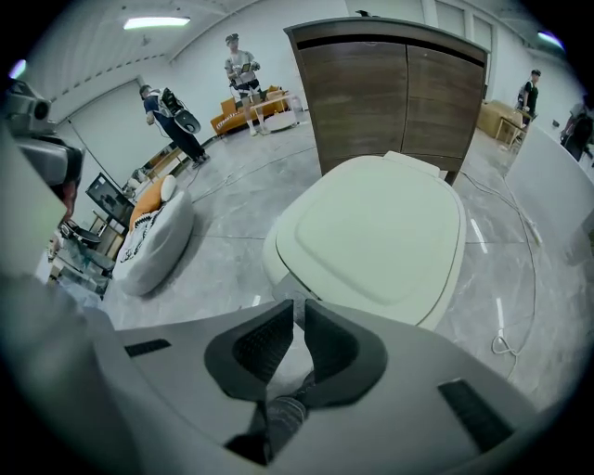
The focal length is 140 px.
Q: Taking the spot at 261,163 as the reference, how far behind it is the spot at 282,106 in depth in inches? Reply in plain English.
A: That's about 41.8 inches.
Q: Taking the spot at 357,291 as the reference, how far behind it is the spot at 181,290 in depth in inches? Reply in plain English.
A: That's about 21.1 inches.
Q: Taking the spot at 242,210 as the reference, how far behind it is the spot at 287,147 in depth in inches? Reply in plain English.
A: That's about 16.5 inches.
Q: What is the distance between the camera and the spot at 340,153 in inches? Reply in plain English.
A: It's roughly 22.6 inches from the lens.
